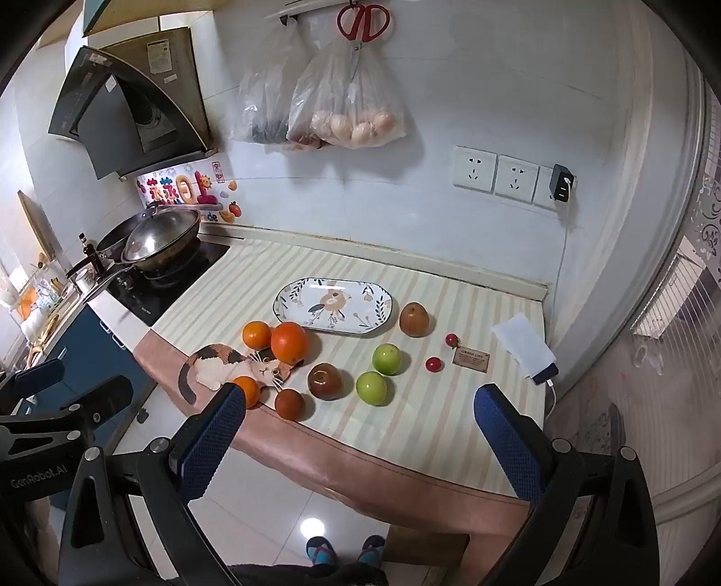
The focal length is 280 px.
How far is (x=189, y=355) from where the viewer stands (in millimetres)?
582

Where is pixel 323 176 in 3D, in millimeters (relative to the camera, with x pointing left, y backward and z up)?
(91, -657, 334)

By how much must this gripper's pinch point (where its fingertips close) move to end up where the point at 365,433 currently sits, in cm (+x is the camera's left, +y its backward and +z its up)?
(-0.9, -31.6, -18.1)

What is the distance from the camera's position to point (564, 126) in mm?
333

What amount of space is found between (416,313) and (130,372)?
1589 mm

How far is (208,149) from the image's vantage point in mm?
639

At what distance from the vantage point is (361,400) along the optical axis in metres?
0.480

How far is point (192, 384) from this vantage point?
1.725 feet

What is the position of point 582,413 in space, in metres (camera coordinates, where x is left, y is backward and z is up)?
(-0.518, -0.456, -0.247)

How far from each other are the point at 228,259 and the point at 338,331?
1.695 feet

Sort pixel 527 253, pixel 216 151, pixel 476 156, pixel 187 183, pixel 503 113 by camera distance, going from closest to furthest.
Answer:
1. pixel 503 113
2. pixel 476 156
3. pixel 527 253
4. pixel 216 151
5. pixel 187 183

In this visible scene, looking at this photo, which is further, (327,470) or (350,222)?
(350,222)

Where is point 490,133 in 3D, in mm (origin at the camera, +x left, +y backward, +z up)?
(-257, -423, 338)

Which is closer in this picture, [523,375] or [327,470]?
[327,470]

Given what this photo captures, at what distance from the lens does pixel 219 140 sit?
2.219ft

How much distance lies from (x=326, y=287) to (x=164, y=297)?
550 mm

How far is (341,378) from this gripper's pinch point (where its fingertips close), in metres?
0.374

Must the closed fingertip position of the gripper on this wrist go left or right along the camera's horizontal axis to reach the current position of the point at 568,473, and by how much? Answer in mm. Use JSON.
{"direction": "right", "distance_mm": 62}

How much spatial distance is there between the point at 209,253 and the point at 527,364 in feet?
3.359

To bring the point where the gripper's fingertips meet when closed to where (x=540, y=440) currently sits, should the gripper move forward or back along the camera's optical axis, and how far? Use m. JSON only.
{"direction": "back", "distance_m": 0.057}

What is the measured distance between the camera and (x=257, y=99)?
43.1 cm

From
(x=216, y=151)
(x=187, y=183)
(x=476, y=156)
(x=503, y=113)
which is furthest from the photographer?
(x=187, y=183)

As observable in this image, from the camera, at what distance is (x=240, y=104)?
448mm

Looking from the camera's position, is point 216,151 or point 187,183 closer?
point 216,151

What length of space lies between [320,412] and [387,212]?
1.590 feet

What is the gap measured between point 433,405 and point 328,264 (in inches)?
19.04

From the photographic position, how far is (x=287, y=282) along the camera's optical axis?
29.18 inches
